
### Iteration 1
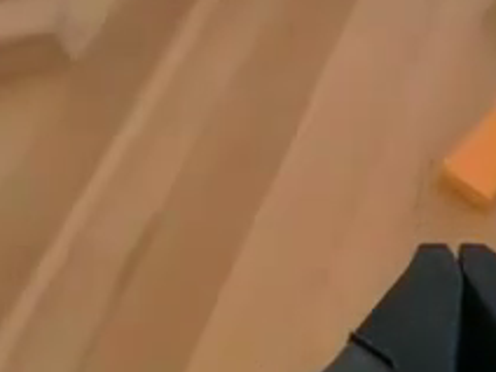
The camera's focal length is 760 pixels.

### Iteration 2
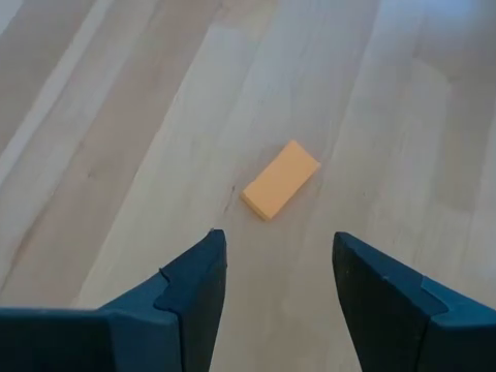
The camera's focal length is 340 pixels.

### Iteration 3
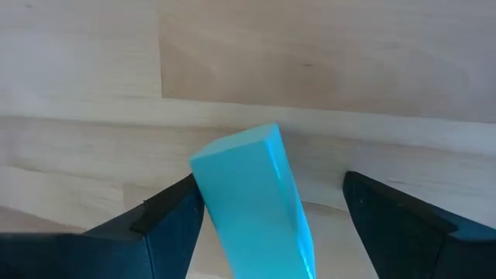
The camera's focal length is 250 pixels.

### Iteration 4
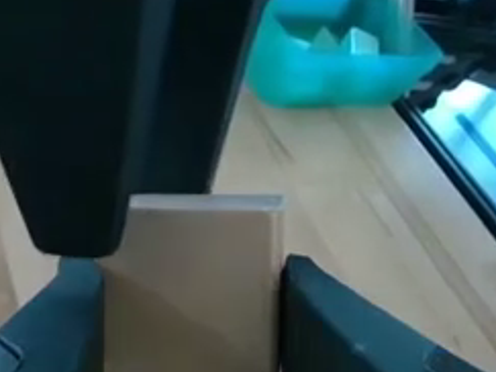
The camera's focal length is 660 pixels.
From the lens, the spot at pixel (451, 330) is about 517 mm away.
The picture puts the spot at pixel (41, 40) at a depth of 83 mm.
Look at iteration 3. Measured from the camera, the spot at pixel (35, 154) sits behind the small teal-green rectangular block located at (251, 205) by 49 mm.
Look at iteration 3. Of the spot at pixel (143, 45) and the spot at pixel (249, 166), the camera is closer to the spot at pixel (249, 166).
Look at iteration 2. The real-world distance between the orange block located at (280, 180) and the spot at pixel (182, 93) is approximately 109 mm.
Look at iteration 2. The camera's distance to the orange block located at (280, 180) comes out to 263 mm.
